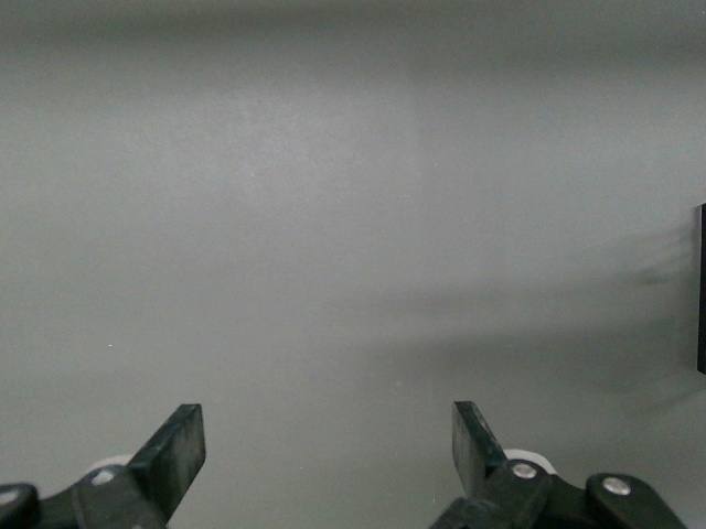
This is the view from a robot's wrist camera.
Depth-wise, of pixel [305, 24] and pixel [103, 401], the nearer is pixel [305, 24].
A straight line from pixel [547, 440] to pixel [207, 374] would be 47.4 centimeters long.
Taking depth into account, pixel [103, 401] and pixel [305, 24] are 56.3 centimeters apart.
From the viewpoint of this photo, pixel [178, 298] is 56.2 centimeters away.
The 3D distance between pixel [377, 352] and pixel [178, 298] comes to 27.3 centimeters.
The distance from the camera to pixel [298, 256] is 55.1 centimeters.
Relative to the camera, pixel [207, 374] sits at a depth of 57.8 centimeters.
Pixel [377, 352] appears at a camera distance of 56.9 centimeters.
